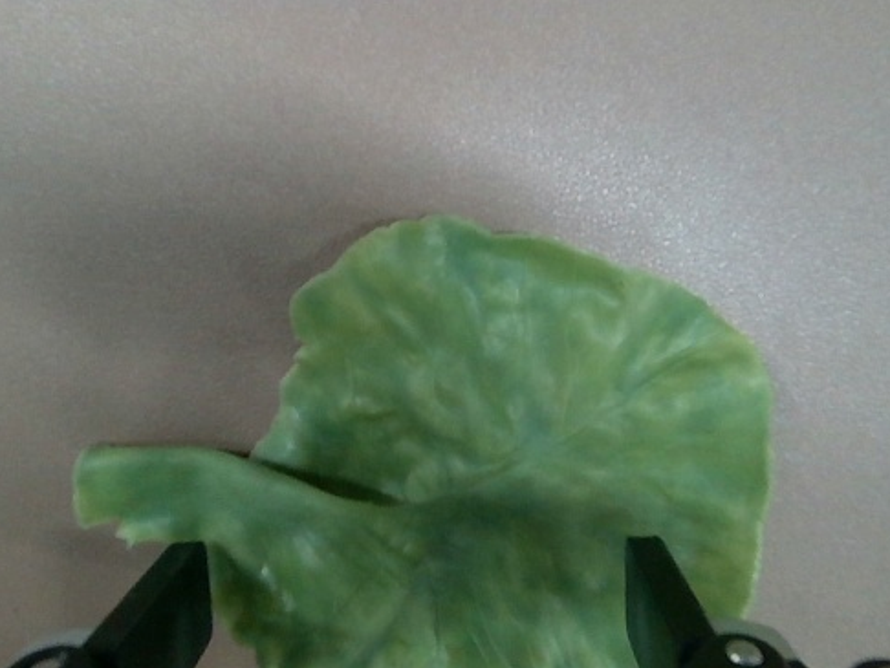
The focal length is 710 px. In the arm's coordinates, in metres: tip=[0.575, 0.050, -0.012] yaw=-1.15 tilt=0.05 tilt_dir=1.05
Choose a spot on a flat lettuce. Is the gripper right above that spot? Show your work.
Flat lettuce: at (499, 537)
Going straight down, the gripper lands at: (418, 549)
Gap right in the image: about 0.018 m
Gap up in the image: about 0.008 m
Image right, in the arm's axes = (cos(yaw), sin(yaw)) = (cos(-1.15), sin(-1.15)) = (0.408, -0.913)
Image up, in the arm's axes = (-sin(yaw), cos(yaw)) = (0.913, 0.408)
Move = gap right * image right + gap up * image up = 0.018 * (0.408, -0.913) + 0.008 * (0.913, 0.408) = (0.015, -0.013) m
New position = tip + move = (0.575, 0.050) + (0.015, -0.013) = (0.590, 0.037) m
Length of the move = sqrt(0.015^2 + (-0.013)^2) = 0.01985 m
Lined up (within 0.02 m)? 0.01985 < 0.02, so yes
